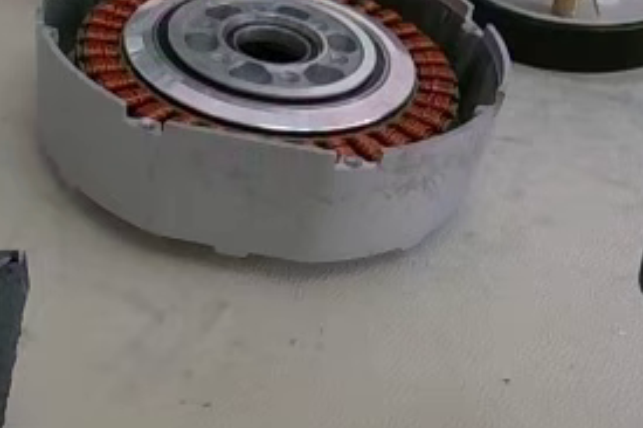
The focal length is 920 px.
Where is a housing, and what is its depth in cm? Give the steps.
Position in the image: (267, 108)
Opposite edges: (38, 37), (485, 149)
Apparent span = √((485 - 38)² + (149 - 37)²) = 461 px
Real span ≈ 8.6 cm
Depth = focal length · real span / apparent span = 920 · 8.6 / 461 = 17.2 cm
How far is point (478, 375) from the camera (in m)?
0.16
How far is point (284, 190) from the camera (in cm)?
15.7
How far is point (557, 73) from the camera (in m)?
0.25
